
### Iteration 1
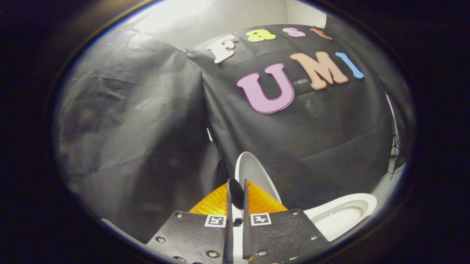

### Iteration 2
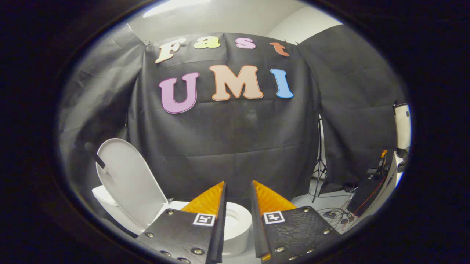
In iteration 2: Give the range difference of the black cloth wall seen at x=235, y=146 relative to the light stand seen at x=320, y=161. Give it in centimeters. -14.7 centimetres
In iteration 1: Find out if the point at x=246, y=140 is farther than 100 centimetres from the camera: No
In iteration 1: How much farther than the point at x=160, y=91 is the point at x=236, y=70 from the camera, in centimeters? 27.2 centimetres
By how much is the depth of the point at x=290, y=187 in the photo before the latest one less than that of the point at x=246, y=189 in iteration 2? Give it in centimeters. 15.7 centimetres
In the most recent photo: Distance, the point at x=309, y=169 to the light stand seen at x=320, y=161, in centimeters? 14.8 centimetres
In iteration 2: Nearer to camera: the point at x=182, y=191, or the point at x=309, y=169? The point at x=182, y=191
